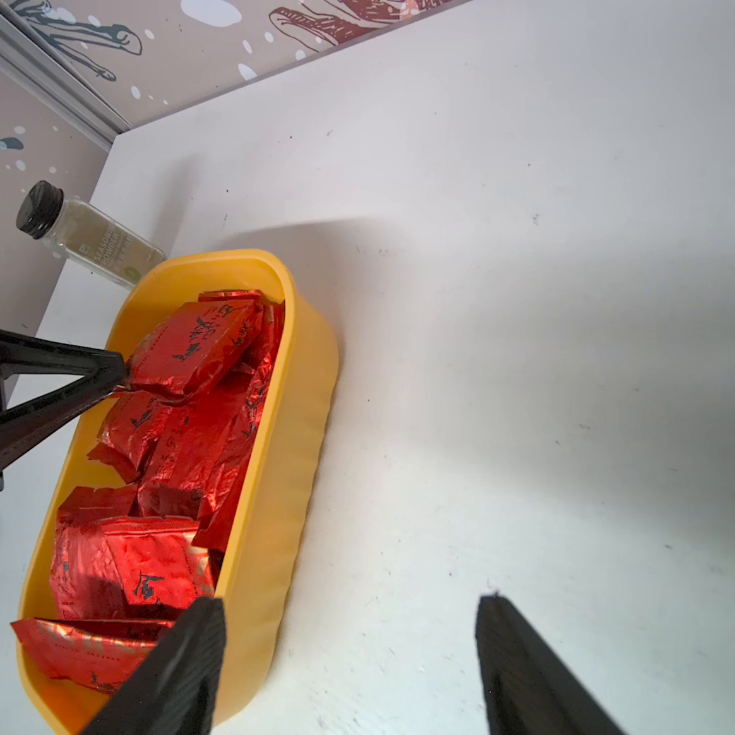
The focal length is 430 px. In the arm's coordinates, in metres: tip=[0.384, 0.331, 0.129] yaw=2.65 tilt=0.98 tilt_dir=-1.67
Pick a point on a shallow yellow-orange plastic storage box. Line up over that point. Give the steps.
Shallow yellow-orange plastic storage box: at (266, 532)
Spot straight below the gripper: (478, 595)
Offset right in the image: about -0.086 m
Offset up in the image: about 0.024 m
Image right, in the arm's axes = (cos(yaw), sin(yaw)) = (cos(2.65), sin(2.65)) = (-0.882, 0.472)
Image up, in the arm's axes = (-sin(yaw), cos(yaw)) = (-0.472, -0.882)
Move = offset right * image right + offset up * image up = -0.086 * (-0.882, 0.472) + 0.024 * (-0.472, -0.882) = (0.065, -0.062) m
Target = tip + move = (0.384, 0.331) + (0.065, -0.062) = (0.449, 0.269) m
Distance to move = sqrt(0.065^2 + (-0.062)^2) = 0.090 m
Lined up to begin with (within 0.02 m)? 0.090 >= 0.02, so no
